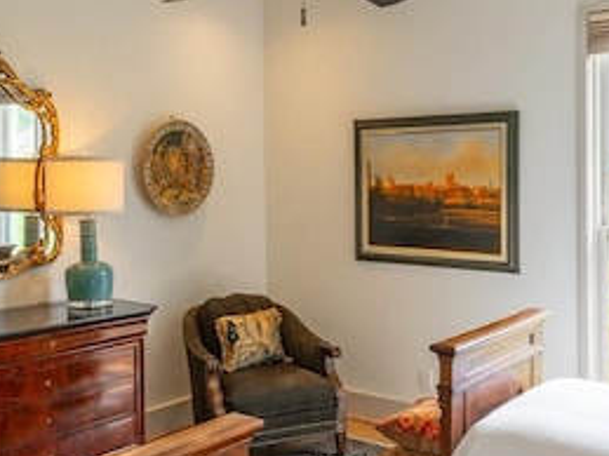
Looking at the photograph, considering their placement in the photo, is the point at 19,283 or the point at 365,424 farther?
the point at 365,424

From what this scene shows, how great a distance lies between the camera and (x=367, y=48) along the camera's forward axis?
4.91 m

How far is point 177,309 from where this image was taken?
4862mm

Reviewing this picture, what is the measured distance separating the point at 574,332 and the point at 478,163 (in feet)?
3.46

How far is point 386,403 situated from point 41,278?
7.34 ft

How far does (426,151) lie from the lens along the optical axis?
4687 mm

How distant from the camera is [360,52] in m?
4.94

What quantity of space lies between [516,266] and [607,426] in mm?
1787

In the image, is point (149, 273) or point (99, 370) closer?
point (99, 370)

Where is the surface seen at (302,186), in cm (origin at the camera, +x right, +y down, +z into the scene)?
(-2, -27, 528)

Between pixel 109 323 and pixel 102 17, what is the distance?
5.83 ft

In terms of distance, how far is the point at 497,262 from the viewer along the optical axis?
4440 millimetres

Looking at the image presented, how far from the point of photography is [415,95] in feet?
15.5

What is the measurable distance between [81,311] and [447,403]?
1.88 metres

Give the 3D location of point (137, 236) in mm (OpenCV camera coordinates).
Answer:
(-994, 49, 4605)

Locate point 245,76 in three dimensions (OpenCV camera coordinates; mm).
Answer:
(-403, -1020, 5291)

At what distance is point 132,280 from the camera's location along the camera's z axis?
4.57 m

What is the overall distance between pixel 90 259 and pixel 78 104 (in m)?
0.92

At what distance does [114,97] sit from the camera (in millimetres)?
4458
